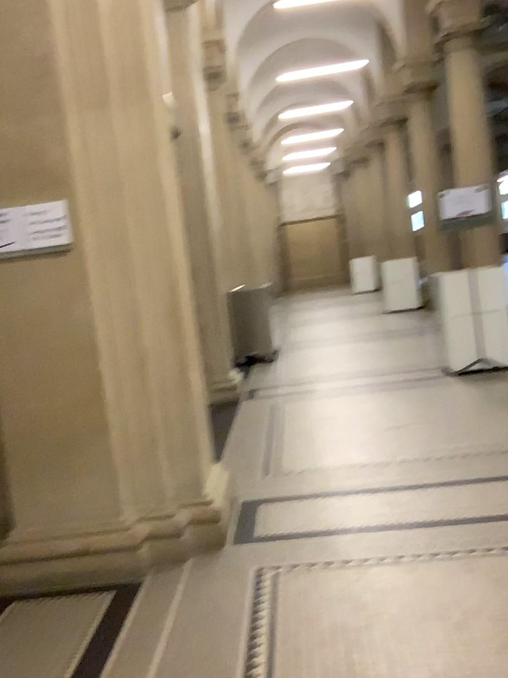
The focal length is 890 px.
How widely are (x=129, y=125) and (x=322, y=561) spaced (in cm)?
231

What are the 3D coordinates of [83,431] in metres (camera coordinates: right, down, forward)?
(-0.82, 0.44, 4.25)

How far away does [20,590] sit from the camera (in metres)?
4.16

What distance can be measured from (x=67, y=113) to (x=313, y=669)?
2.68 meters

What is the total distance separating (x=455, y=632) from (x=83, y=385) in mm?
1989

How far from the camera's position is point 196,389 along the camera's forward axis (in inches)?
189

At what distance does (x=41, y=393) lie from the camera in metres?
4.20

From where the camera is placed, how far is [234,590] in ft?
12.9

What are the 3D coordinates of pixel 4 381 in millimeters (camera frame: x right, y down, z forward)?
(-1198, 202, 4226)

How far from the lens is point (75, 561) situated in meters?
4.23

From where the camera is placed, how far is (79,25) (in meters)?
4.24

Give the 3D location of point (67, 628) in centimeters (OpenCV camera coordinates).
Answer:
(-78, 121, 370)

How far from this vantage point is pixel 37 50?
13.5 ft

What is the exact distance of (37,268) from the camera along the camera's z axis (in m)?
4.15

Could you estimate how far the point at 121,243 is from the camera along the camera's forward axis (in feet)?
14.4
